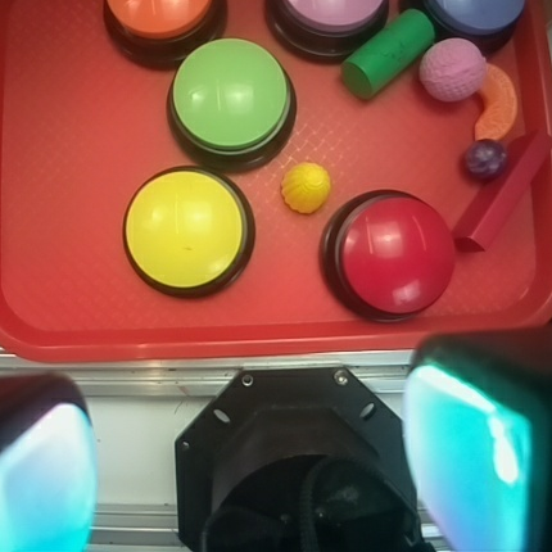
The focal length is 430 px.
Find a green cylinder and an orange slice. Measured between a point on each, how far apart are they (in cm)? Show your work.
Green cylinder: pixel (387, 54), depth ≈ 26.9 cm
Orange slice: pixel (497, 99), depth ≈ 28.5 cm
Offset across the image ≈ 8.6 cm
Depth offset = 28.5 − 26.9 = 1.6 cm
Straight-line distance = √(offset across the image² + depth offset²) = √(8.6² + 1.6²) = 8.7 cm
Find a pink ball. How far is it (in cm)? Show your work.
Pixel: (452, 71)
Edges: (429, 94), (476, 47)
Span in pixels = √((476 − 429)² + (94 − 47)²) = 66 px
Actual span ≈ 4.0 cm
Depth = focal length × actual span / span in pixels = 430 × 4.0 / 66 = 26.1 cm
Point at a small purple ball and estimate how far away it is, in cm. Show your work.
Pixel: (484, 159)
Edges: (475, 179), (493, 142)
Span in pixels = √((493 − 475)² + (179 − 142)²) = 41 px
Actual span ≈ 2.6 cm
Depth = focal length × actual span / span in pixels = 430 × 2.6 / 41 = 27.3 cm
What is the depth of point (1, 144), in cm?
30.0
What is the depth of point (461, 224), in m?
0.29
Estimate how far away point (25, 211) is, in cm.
29.8
